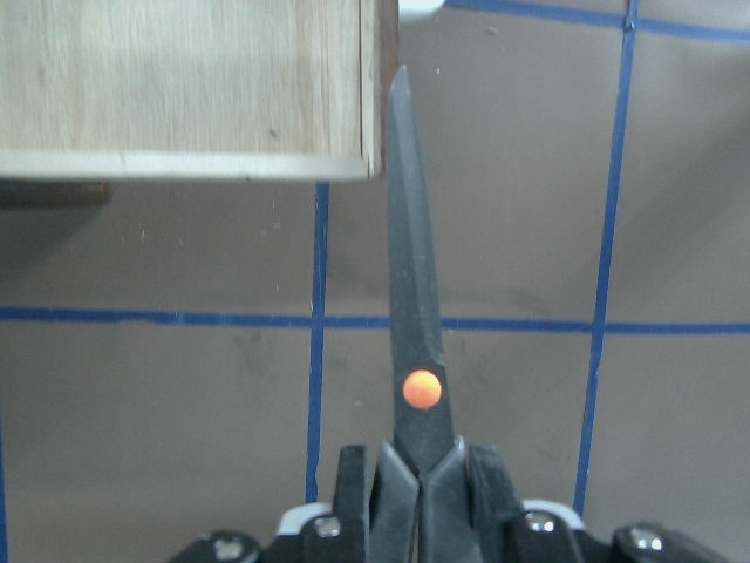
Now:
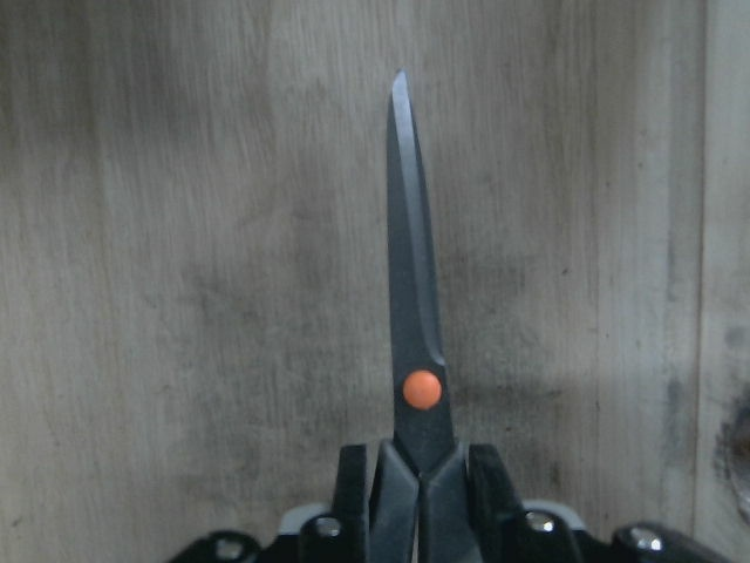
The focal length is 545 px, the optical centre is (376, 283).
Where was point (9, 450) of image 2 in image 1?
out of view
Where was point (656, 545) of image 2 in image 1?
on the gripper
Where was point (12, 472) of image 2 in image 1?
out of view
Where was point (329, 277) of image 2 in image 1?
out of view
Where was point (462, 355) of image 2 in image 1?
out of view
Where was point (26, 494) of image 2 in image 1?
out of view
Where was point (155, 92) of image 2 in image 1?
out of view
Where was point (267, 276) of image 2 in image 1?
out of view
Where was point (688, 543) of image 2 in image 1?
on the gripper
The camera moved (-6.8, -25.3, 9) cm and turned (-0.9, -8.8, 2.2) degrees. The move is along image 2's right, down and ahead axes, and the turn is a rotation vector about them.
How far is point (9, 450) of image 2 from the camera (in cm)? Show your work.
In image 1: out of view, so can't triangulate
Estimated depth ≈ 17.0 cm
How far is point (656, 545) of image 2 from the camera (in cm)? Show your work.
In image 1: it moves with the camera, so can't triangulate
Estimated depth ≈ 10.2 cm
